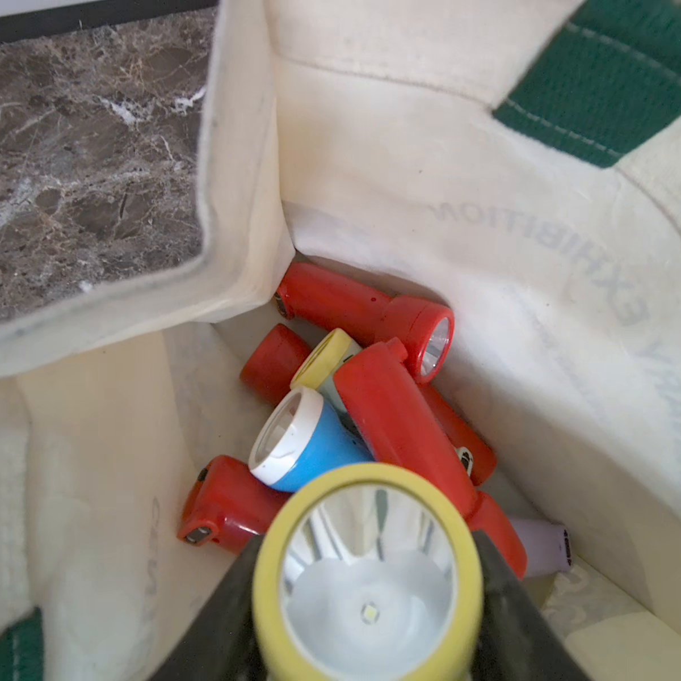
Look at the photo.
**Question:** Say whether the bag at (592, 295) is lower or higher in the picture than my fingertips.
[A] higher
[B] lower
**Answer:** A

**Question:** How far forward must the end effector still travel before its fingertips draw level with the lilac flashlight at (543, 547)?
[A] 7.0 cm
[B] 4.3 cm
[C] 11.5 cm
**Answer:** C

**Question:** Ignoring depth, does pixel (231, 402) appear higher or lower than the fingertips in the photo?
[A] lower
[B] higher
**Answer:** B

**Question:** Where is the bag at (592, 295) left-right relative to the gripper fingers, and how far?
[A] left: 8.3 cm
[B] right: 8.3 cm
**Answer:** B

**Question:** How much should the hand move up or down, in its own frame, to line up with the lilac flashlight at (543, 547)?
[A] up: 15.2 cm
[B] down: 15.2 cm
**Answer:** B

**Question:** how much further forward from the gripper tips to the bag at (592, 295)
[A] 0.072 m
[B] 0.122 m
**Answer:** A

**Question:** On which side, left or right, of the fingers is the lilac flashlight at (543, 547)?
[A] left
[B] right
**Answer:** B

